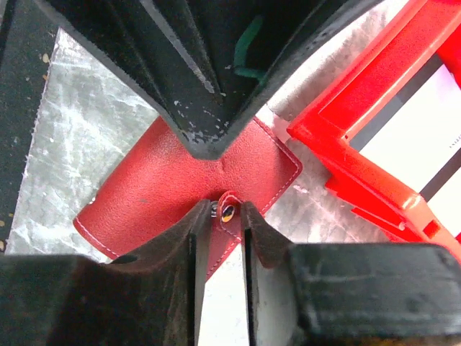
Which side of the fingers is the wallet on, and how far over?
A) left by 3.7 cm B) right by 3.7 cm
A)
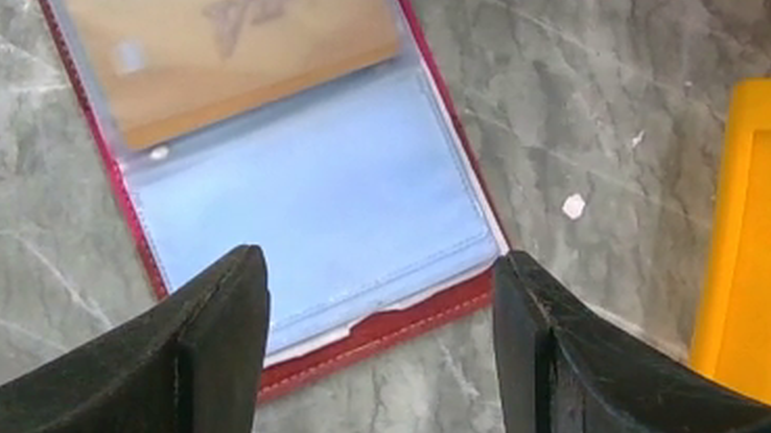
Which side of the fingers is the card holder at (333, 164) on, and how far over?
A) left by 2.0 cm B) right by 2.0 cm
A)
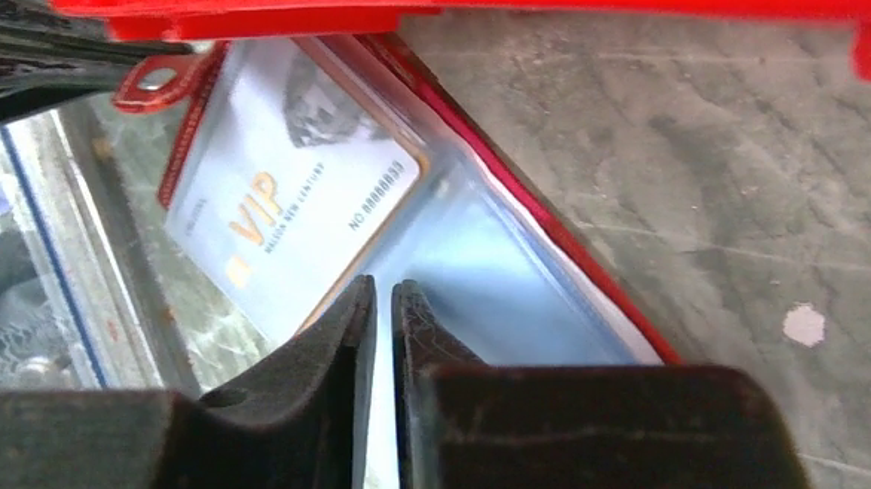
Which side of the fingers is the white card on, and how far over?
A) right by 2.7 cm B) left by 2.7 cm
B)
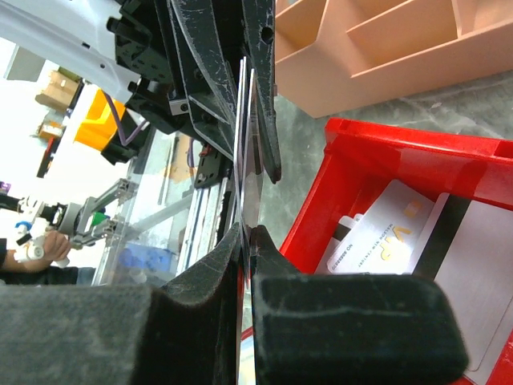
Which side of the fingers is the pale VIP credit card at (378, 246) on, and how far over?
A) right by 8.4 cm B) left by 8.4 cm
A)
